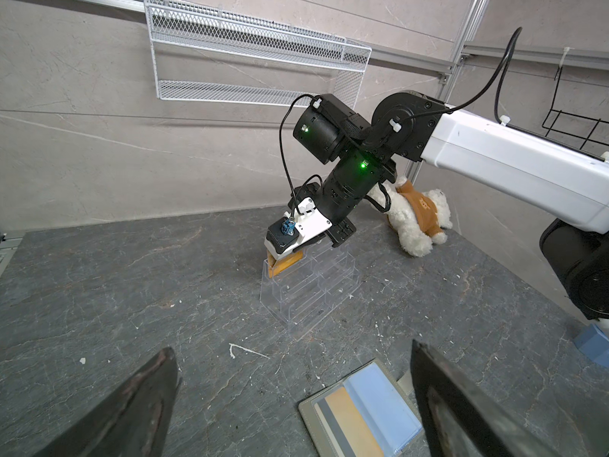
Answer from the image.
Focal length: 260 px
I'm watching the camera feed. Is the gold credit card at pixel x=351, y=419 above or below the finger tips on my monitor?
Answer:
Below.
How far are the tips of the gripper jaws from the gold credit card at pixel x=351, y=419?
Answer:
33.1 cm.
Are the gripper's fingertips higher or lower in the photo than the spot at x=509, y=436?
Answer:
Higher.
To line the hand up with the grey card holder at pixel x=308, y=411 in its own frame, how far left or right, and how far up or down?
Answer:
Right by 1.5 cm / down by 28.8 cm.
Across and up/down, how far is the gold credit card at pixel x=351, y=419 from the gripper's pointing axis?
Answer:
Right by 7.4 cm / down by 29.5 cm.
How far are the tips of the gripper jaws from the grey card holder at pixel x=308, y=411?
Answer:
31.9 cm.
